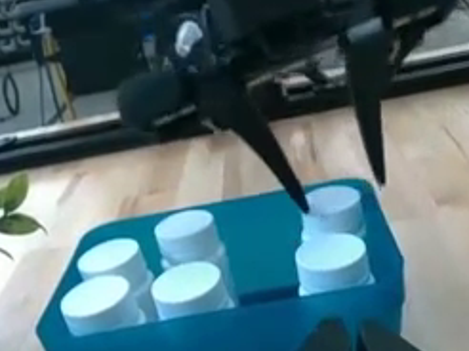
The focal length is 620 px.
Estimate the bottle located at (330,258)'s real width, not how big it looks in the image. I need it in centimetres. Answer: 3.5 centimetres
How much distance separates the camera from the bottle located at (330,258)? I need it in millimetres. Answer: 306 millimetres
